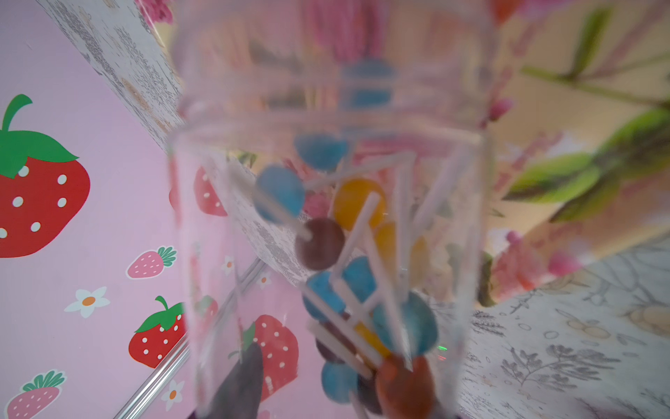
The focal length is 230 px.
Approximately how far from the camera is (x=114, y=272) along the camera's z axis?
46.2 cm

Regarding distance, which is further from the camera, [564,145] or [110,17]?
[110,17]

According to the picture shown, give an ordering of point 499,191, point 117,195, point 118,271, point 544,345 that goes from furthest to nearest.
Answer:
point 118,271, point 117,195, point 544,345, point 499,191

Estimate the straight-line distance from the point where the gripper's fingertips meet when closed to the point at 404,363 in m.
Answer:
0.030

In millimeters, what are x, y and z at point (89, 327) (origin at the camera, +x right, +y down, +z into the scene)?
(-468, 203, 461)

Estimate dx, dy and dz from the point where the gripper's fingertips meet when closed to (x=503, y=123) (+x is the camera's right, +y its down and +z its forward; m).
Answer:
(0.050, -0.075, -0.029)

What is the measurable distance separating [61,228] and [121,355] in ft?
1.028

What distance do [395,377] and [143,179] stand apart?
0.539 meters

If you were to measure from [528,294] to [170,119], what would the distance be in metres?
0.342

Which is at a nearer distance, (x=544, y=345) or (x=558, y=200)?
(x=558, y=200)

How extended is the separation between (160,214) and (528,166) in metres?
0.589

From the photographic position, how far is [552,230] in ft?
0.259

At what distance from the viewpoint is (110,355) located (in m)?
0.507

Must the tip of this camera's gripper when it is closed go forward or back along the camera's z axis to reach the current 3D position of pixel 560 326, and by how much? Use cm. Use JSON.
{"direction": "forward", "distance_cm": 2.4}

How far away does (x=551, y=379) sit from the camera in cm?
16.2

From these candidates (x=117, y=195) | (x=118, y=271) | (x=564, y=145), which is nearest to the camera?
(x=564, y=145)

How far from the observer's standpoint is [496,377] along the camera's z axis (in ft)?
0.726

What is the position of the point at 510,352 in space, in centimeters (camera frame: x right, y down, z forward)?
(13.4, 9.2, 16.9)

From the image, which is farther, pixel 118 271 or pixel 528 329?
pixel 118 271

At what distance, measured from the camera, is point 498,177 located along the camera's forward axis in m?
0.079

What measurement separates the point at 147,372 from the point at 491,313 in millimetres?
779

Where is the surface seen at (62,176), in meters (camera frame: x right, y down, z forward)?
(-0.409, -0.060, 0.362)

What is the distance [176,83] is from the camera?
0.627 feet

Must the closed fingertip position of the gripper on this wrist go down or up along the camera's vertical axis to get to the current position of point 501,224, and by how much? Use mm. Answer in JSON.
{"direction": "up", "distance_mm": 48}

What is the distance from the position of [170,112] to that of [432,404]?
11.94 inches

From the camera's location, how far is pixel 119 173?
1.360ft

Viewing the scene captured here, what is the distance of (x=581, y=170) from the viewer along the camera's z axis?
63 mm
